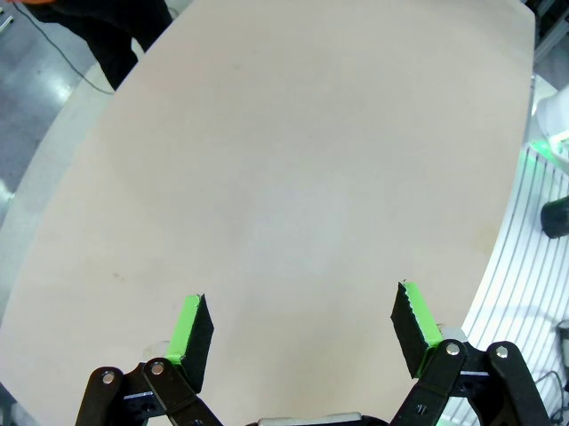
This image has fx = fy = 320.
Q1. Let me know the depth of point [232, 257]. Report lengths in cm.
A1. About 39.0 cm

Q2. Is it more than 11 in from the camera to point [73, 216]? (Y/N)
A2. Y

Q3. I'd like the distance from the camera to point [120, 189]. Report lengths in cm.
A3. About 41.2 cm

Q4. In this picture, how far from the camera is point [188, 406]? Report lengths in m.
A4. About 0.075 m

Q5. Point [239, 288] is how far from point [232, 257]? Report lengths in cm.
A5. About 3.9 cm

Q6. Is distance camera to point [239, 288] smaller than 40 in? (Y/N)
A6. Y

